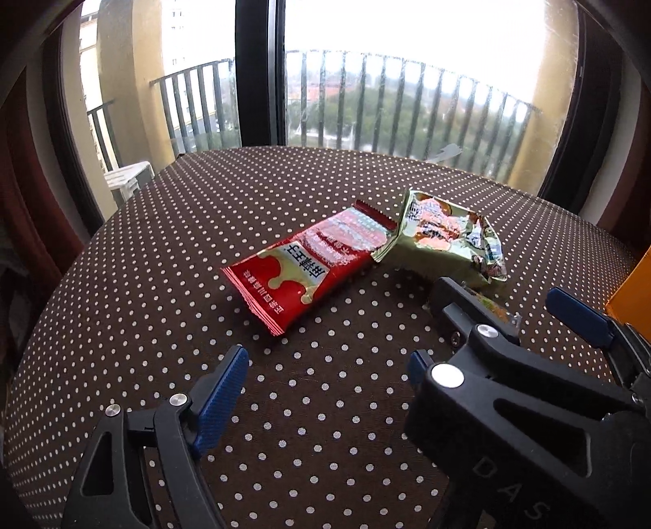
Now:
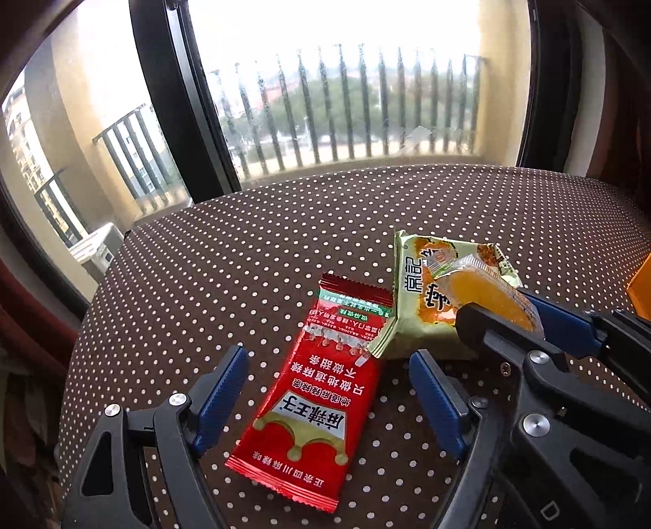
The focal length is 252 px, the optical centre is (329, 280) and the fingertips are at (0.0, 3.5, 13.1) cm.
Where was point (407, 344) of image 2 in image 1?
[402, 252]
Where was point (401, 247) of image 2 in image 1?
[409, 195]
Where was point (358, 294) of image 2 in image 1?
[373, 216]
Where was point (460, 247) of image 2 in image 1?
[455, 208]
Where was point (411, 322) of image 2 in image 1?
[408, 239]
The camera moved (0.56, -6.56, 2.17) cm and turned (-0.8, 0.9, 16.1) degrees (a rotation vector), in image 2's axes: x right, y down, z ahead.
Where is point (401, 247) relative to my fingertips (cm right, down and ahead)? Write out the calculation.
Match in image 1: (409, 195)
Lens distortion: too large to triangulate
Depth by eye ≈ 14.0 cm
Right of the camera = (x − centre x) × depth / focal length = (401 − 329) × 14.0 / 252 = 4.0 cm
Down from the camera = (y − centre y) × depth / focal length = (247 − 280) × 14.0 / 252 = -1.8 cm
Offset = (right, down, depth) − fingertips = (4.0, -1.8, 14.0) − (0.0, 3.5, 13.1) = (4.0, -5.3, 0.9) cm
Would closing now pinch that exact spot? no
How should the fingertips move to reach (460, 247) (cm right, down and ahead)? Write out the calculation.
Match in image 1: (455, 208)
Lens distortion: too large to triangulate
Depth by eye ≈ 13.8 cm
Right of the camera ≈ 8.0 cm
Down from the camera ≈ -2.1 cm
Offset = (right, down, depth) − fingertips = (8.0, -2.1, 13.8) − (0.0, 3.5, 13.1) = (8.0, -5.6, 0.7) cm
Would closing now pinch that exact spot? no
